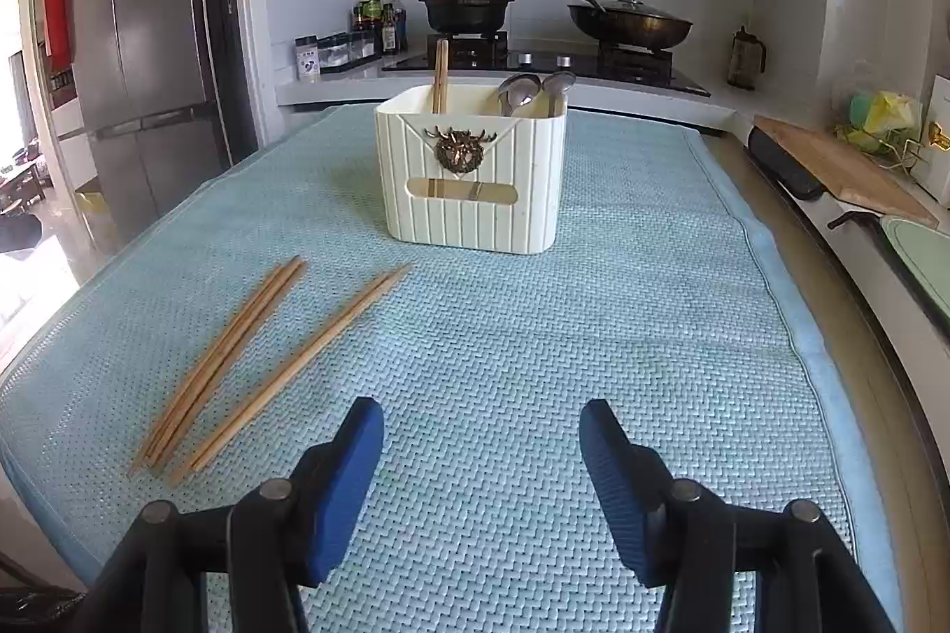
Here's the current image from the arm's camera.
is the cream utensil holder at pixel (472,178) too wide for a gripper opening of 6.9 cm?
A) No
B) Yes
B

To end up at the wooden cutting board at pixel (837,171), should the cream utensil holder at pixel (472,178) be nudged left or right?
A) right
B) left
A

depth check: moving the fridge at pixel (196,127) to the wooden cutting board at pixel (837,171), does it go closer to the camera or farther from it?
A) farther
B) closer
B

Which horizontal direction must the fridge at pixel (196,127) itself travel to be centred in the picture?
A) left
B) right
B

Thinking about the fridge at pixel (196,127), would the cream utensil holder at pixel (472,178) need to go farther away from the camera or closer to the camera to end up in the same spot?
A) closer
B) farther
B

